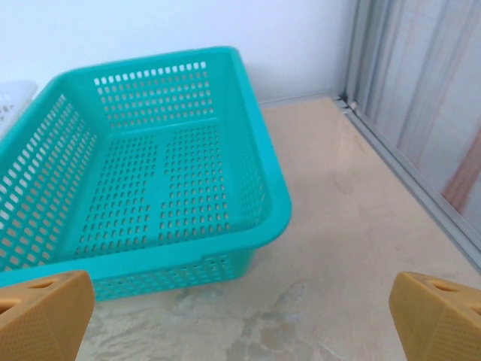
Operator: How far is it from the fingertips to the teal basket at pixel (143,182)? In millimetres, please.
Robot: 316 mm.
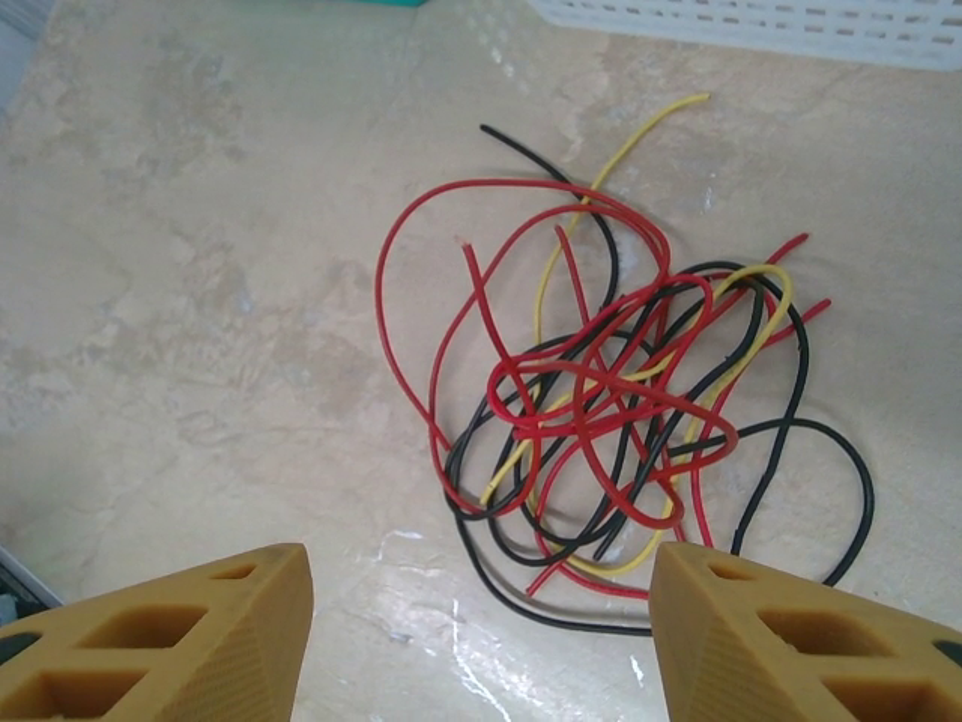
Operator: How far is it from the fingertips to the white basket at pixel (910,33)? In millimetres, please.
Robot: 279 mm.
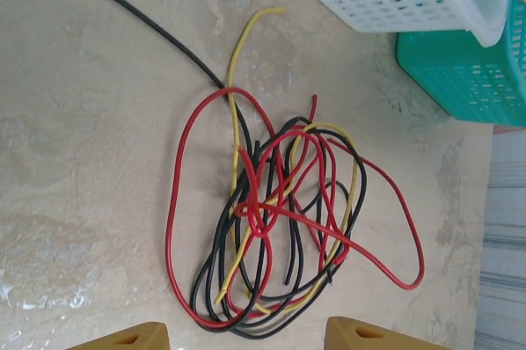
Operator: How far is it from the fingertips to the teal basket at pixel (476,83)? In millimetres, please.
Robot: 374 mm.
